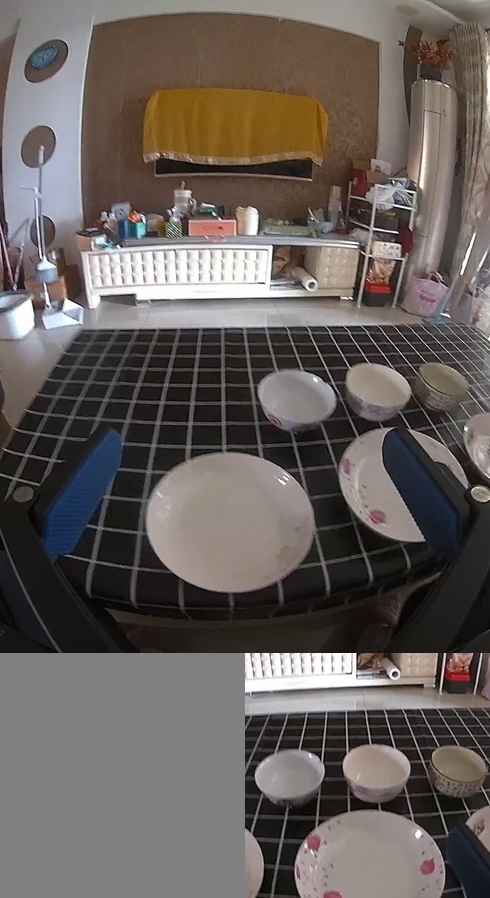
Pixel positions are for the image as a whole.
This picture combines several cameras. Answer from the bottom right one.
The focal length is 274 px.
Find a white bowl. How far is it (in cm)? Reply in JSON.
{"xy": [290, 778], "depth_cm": 45.5}
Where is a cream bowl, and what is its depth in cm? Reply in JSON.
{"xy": [376, 772], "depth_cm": 46.2}
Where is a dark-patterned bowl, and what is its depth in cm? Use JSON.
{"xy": [457, 771], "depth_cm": 42.8}
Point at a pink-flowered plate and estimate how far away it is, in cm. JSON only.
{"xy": [369, 872], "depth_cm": 32.4}
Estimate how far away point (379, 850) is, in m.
0.351
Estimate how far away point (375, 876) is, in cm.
32.0
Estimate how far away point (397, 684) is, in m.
1.859
